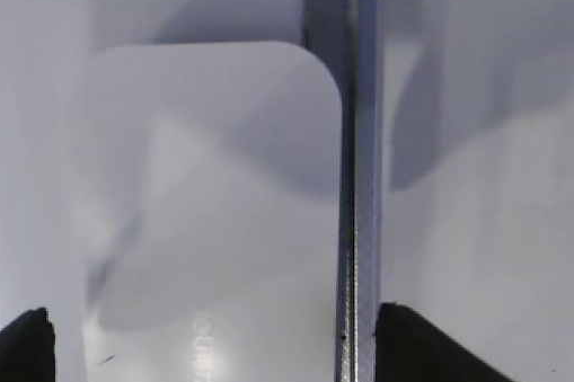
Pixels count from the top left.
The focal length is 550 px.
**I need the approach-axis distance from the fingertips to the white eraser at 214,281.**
Approx. 38 millimetres

